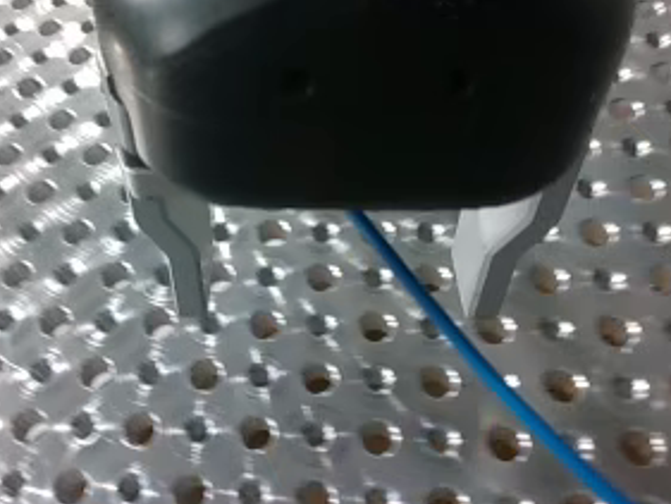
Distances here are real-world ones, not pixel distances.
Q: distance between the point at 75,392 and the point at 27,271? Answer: 42 mm
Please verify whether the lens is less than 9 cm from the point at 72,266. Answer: no
